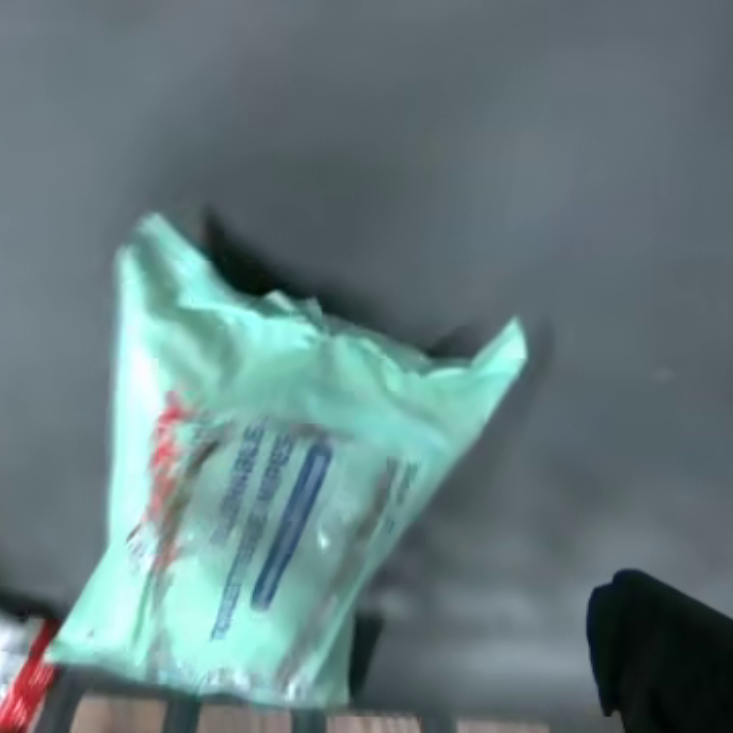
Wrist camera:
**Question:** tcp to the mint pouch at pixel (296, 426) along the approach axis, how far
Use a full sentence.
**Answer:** Projected onto the approach axis, the distance from the fingertips to the mint pouch at pixel (296, 426) comes to 40 mm.

